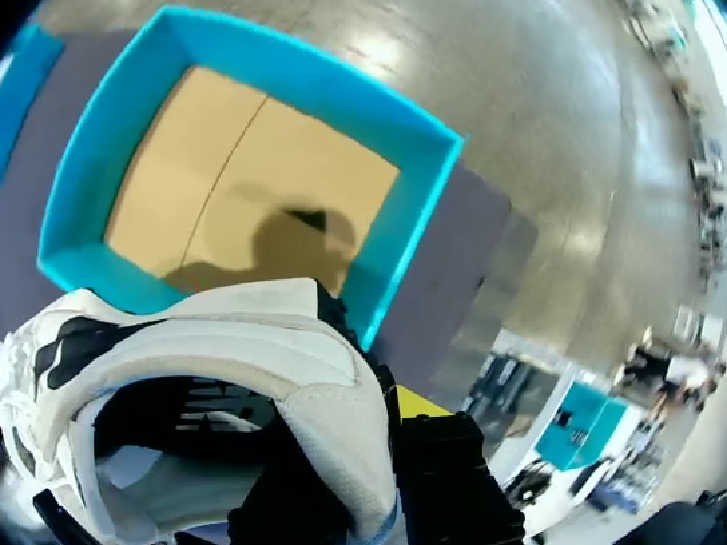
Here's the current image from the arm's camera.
> is the point at [189, 159] behind the point at [412, 366] depth-wise
No.
> how far apart the point at [412, 366] and the point at [540, 417]
67.4 cm or so.
> Distance from the point at [287, 190] to the point at [289, 174]?
About 2.1 cm apart.
> The point at [189, 159] to the point at [573, 376], how far?
About 109.7 cm apart.
